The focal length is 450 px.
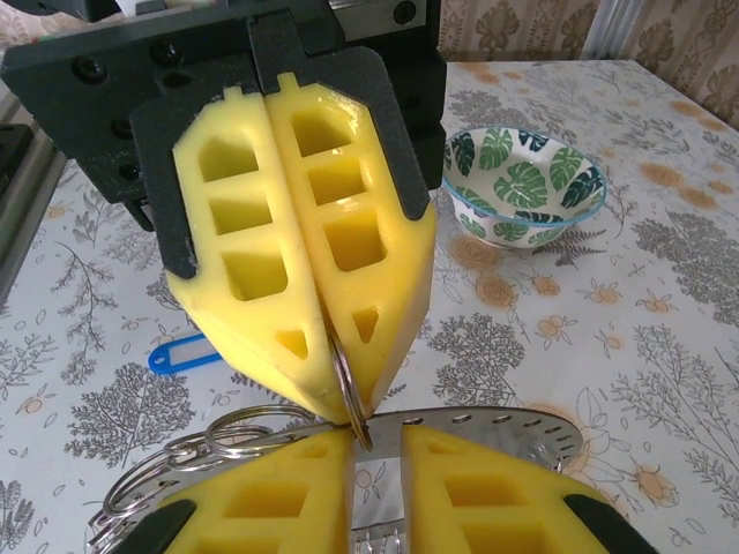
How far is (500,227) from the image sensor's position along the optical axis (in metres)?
0.30

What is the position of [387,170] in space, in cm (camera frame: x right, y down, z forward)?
(0.3, -2.1, 8.8)

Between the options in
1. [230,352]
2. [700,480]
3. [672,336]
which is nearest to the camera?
[230,352]

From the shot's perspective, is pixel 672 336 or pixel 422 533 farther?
pixel 672 336

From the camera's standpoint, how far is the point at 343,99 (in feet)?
0.30

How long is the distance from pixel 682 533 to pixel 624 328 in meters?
0.13

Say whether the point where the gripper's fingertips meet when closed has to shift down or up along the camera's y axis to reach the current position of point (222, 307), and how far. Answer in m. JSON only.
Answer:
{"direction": "up", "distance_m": 0.030}

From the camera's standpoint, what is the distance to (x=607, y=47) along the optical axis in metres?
0.69

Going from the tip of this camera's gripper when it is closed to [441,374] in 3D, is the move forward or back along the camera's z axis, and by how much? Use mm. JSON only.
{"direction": "forward", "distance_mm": 175}

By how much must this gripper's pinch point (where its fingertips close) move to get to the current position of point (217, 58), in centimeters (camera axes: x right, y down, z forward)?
(-3.5, -8.3, 0.4)

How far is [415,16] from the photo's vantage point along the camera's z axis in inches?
4.65

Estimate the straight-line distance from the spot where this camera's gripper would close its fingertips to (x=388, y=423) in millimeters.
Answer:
9

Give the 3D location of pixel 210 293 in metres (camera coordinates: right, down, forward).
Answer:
(-0.028, 0.003, 0.079)

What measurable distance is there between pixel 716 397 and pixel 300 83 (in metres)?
0.31

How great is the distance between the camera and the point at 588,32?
0.69 meters

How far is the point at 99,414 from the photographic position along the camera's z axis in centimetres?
23.8

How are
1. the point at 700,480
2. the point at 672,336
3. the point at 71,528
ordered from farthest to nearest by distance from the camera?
the point at 672,336, the point at 700,480, the point at 71,528

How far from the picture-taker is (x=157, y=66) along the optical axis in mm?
95

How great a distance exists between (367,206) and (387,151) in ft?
0.04

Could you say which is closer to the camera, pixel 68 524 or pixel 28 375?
pixel 68 524

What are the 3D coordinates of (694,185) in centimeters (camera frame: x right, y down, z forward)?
(31.0, -8.8, 42.9)

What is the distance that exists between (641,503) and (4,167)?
0.50m

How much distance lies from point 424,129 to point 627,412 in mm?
217

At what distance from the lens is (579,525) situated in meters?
0.06

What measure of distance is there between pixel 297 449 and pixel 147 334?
232mm

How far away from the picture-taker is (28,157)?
391mm

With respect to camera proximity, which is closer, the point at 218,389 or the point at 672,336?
the point at 218,389
